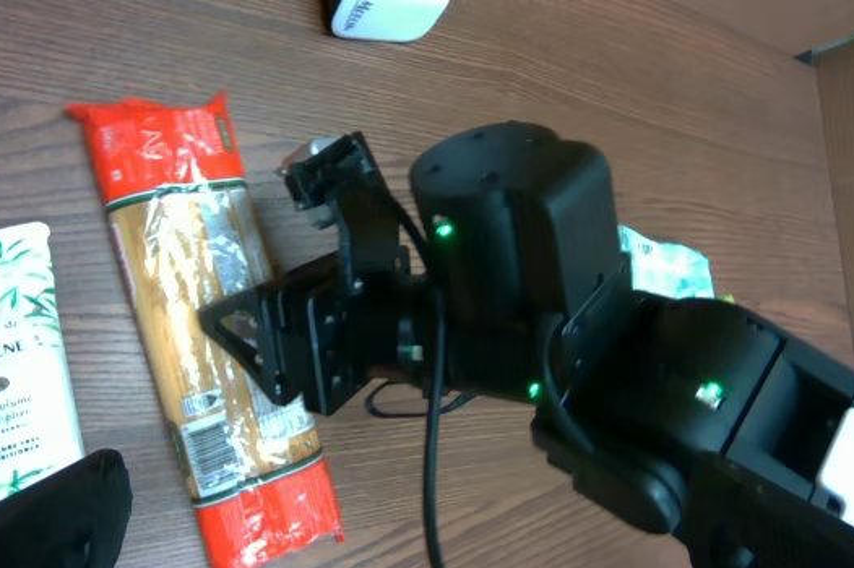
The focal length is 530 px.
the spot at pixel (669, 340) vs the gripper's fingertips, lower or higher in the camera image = higher
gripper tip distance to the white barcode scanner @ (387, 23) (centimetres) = 39.2
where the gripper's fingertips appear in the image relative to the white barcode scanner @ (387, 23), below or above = below
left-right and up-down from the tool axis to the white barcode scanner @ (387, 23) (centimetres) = left by 0.8, up by 8.1
